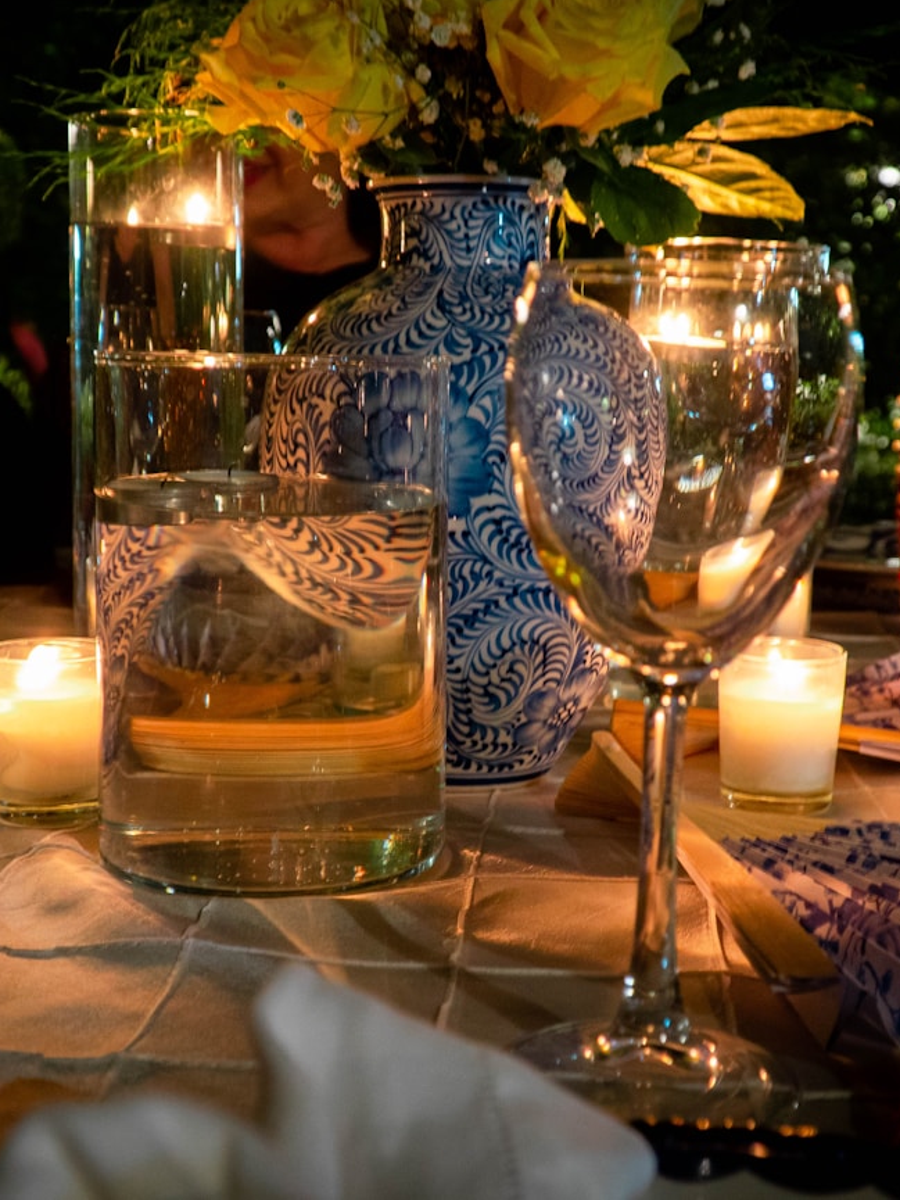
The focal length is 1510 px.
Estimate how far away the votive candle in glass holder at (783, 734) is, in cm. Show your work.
Opposite edges: (783, 637), (783, 809)
Real size ≈ 9.4 cm
Size in pixels = 809 − 637 = 172 px
Depth = focal length × real size / size in pixels = 1510 × 9.4 / 172 = 82.5 cm
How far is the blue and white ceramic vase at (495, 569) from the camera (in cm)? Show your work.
Opposite edges: (403, 179), (483, 784)
Real size ≈ 35.5 cm
Size in pixels = √((483 − 403)² + (784 − 179)²) = 610 px
Depth = focal length × real size / size in pixels = 1510 × 35.5 / 610 = 87.9 cm
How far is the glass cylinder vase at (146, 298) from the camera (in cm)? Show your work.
Opposite edges: (90, 116), (90, 633)
Real size ≈ 35.7 cm
Size in pixels = 633 − 116 = 517 px
Depth = focal length × real size / size in pixels = 1510 × 35.7 / 517 = 104.3 cm
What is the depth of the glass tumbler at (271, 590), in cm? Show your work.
Opposite edges: (271, 353), (271, 892)
Real size ≈ 25.1 cm
Size in pixels = 892 − 353 = 539 px
Depth = focal length × real size / size in pixels = 1510 × 25.1 / 539 = 70.3 cm
